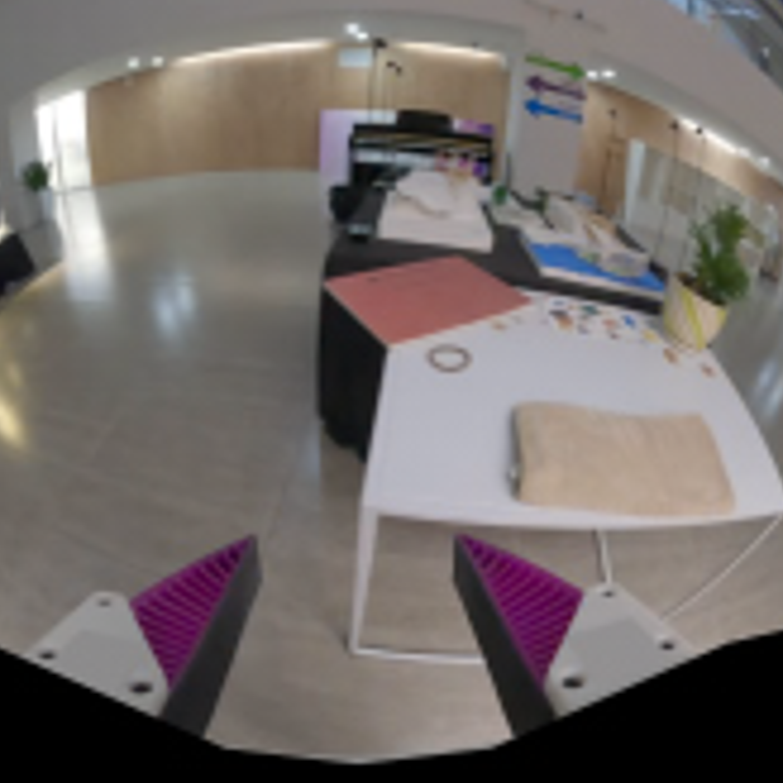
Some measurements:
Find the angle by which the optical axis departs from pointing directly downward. 48°
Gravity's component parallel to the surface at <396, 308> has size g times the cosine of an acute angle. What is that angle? 90°
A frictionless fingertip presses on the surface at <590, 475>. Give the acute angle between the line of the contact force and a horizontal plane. 81°
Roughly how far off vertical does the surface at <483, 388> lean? 90°
